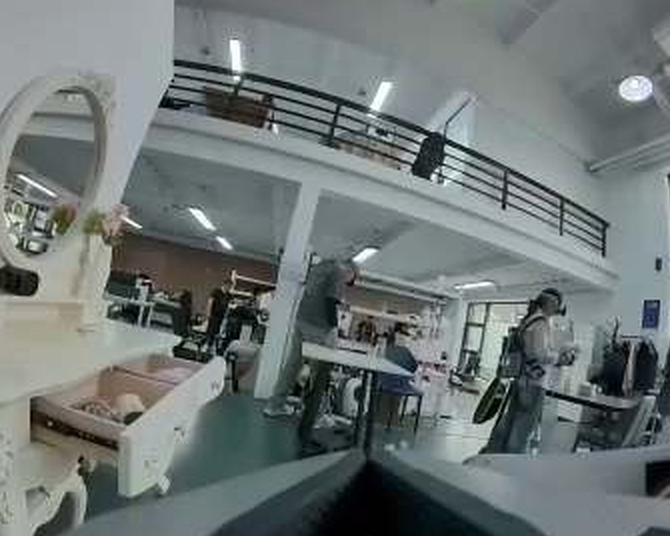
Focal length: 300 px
When the surface at column 531, row 179 and the surface at column 145, row 447 are compared by distance to the camera, the closer is the surface at column 145, row 447.
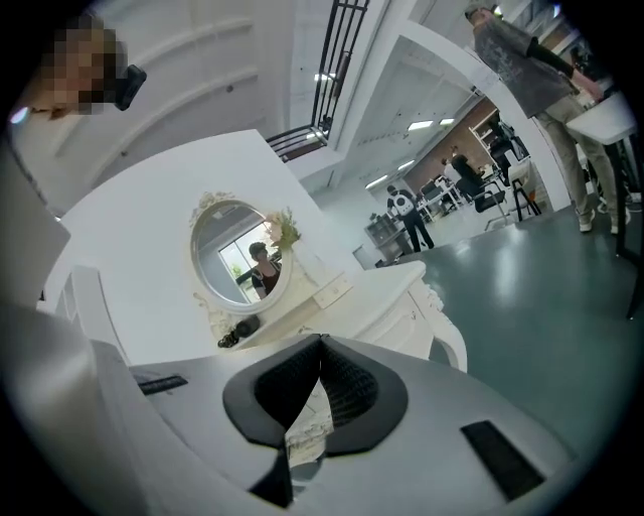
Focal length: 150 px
When the surface at column 455, row 303 and the surface at column 314, row 309 are compared by distance to the camera, the closer is the surface at column 314, row 309.
